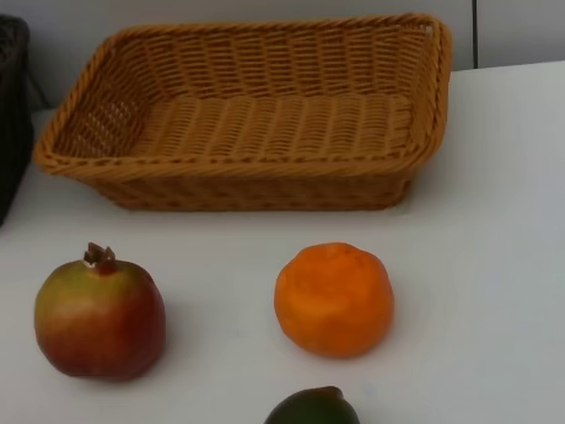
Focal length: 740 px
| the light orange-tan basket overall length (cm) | 30 |
